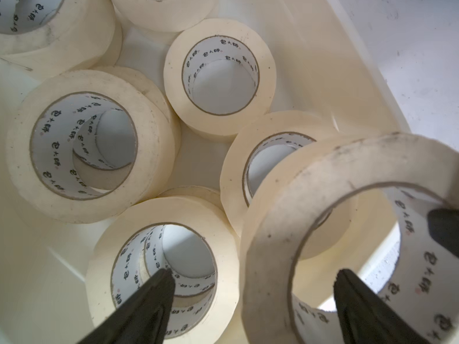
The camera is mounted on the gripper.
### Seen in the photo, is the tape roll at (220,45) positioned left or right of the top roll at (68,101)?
right

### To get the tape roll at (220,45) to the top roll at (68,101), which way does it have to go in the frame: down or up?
down

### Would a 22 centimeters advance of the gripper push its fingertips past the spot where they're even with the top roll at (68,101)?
yes

